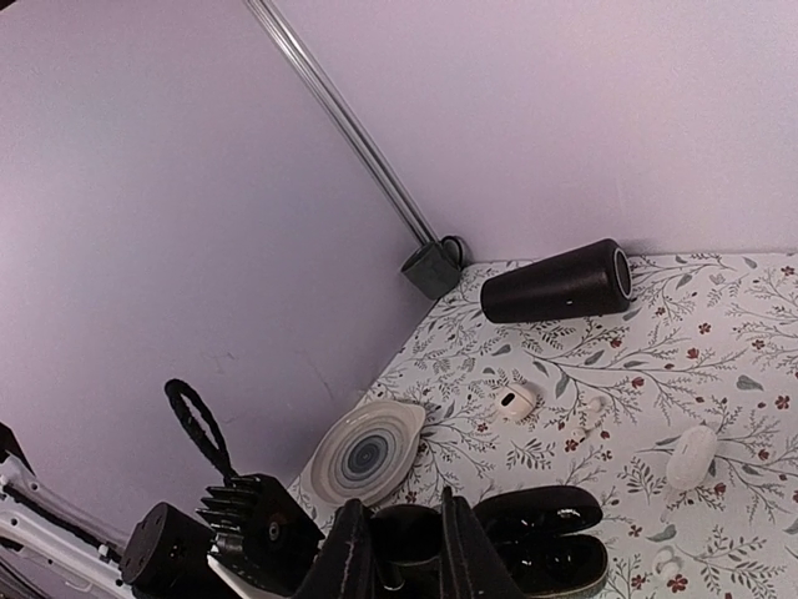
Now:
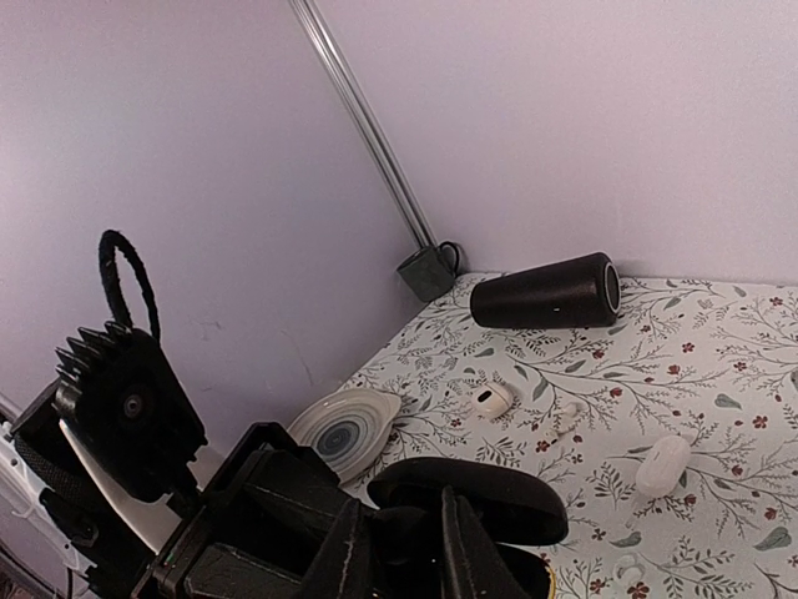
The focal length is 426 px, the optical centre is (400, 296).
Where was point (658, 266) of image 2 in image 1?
[666, 242]
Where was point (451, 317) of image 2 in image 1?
[463, 314]
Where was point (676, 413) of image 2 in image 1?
[699, 400]
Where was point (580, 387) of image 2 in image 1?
[602, 380]
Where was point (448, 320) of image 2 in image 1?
[459, 317]
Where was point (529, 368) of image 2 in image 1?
[548, 363]
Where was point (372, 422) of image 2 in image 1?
[399, 434]
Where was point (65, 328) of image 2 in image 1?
[79, 386]
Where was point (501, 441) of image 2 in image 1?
[530, 443]
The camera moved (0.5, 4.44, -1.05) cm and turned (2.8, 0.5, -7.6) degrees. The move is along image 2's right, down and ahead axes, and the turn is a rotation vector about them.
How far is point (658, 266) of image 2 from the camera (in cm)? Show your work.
Same point in image 1: (666, 242)
Lens distortion: too large to triangulate
Depth ≈ 54.8 cm
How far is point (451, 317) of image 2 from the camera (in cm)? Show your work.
Same point in image 1: (463, 314)
Lens distortion: small
Corrected for the turn = (463, 314) rotated by (-2.8, -0.5, 7.6) degrees = (455, 343)
Parallax in y = 343 - 317 = 26 px
Pixels from centre = 343 - 296 = 47 px
Depth = (focal length · move down - pixels from centre · move ahead) / parallax = (426 · 4.44 - 47 · (-1.05)) / 26 = (1891.44 - (-49.35)) / 26 = 1940.79 / 26 = 74.6 cm
